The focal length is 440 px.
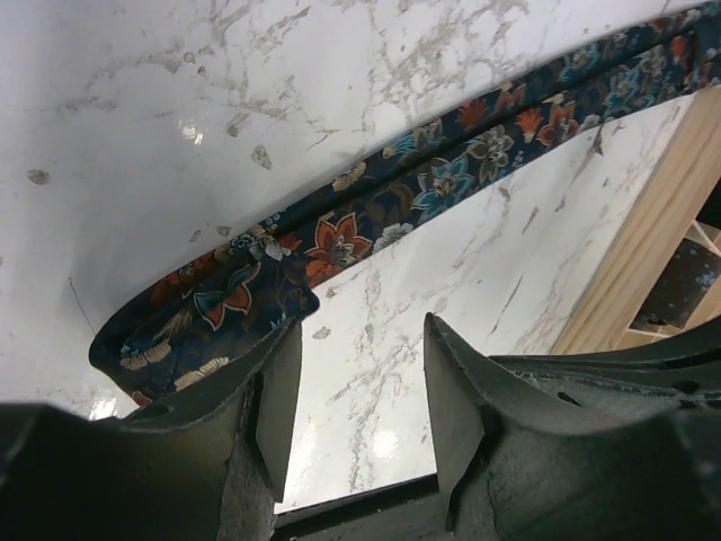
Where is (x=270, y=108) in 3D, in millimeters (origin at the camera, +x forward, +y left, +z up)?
(171, 37, 64)

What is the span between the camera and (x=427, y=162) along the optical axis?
21.9cm

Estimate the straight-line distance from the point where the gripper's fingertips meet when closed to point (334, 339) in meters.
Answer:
0.105

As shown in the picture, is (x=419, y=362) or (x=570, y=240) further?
(x=570, y=240)

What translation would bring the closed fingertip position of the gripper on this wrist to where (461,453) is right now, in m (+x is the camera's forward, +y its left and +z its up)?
(-0.061, -0.021, -0.018)

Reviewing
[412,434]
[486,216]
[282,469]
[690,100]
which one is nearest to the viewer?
[282,469]

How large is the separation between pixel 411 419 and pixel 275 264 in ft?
0.690

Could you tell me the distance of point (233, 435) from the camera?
0.071 metres

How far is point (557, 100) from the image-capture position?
25.4 centimetres

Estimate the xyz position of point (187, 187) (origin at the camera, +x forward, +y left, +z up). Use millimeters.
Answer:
(165, 67, 32)

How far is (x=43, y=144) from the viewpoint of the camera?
0.134m

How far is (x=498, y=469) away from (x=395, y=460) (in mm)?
319

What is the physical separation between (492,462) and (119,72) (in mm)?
151

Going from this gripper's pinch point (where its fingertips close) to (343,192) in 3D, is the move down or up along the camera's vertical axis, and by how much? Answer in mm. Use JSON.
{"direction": "up", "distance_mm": 55}

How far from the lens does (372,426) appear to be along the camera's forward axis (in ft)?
1.036

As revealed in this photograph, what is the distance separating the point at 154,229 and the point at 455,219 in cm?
16.8

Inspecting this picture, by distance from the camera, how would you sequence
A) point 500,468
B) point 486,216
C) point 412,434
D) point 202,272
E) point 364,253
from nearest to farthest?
point 500,468 < point 202,272 < point 364,253 < point 486,216 < point 412,434

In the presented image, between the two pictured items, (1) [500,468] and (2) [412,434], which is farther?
(2) [412,434]

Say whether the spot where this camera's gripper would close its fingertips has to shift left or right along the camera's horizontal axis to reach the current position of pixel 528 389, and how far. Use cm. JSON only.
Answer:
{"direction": "right", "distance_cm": 3.4}

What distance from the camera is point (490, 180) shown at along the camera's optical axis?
24.4 cm

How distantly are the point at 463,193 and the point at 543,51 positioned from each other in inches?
3.85

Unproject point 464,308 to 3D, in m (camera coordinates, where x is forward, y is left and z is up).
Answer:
(0.317, -0.070, -0.026)

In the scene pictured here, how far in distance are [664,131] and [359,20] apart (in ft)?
1.104

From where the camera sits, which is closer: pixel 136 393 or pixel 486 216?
pixel 136 393

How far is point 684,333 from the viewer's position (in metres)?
0.201

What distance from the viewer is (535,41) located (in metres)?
0.240

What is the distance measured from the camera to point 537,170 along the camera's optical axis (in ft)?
0.970
